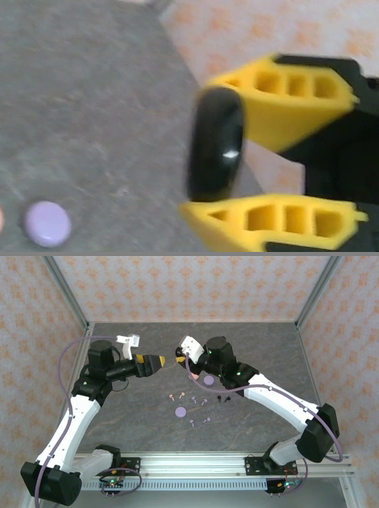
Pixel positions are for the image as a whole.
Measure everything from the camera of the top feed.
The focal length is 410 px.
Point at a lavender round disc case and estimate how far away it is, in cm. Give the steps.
Location: (47, 223)
Opposite edges: (23, 223), (71, 223)
Apparent size = 71 - 23 = 48 px
Real size ~ 5.0 cm
Depth = focal length * real size / apparent size = 410 * 5.0 / 48 = 42.7 cm
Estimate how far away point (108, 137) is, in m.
0.582
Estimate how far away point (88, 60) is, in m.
0.641
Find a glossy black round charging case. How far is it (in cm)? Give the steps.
Location: (213, 143)
Opposite edges: (209, 201), (224, 87)
Apparent size = sqrt((224 - 209)**2 + (201 - 87)**2) = 115 px
Real size ~ 4.4 cm
Depth = focal length * real size / apparent size = 410 * 4.4 / 115 = 15.7 cm
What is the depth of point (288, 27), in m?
0.781
